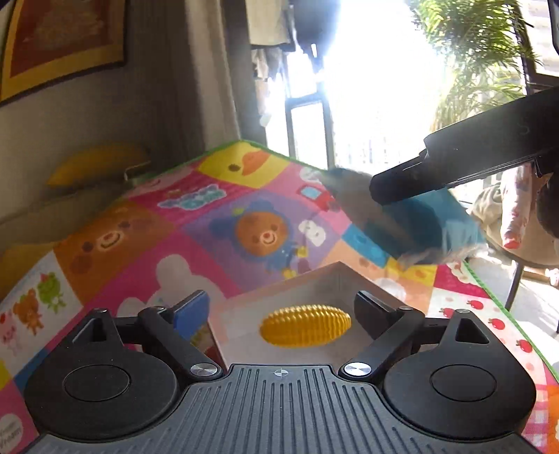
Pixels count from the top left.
the surface at (171, 292) observed depth ... 32.9 cm
the surface at (247, 148) observed depth ... 63.4 cm
the surface at (183, 102) observed depth ... 64.4 cm
the surface at (163, 242) observed depth ... 36.2 cm
